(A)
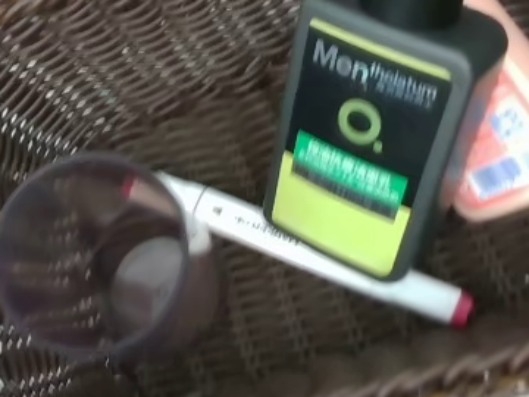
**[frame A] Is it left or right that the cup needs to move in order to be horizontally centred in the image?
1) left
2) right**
2) right

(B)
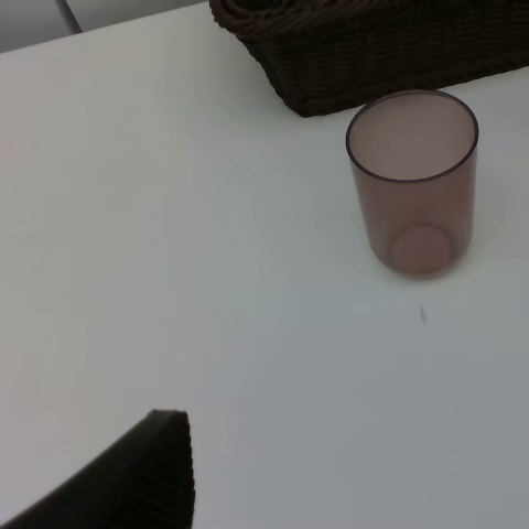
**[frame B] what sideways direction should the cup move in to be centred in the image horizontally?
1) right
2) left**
2) left

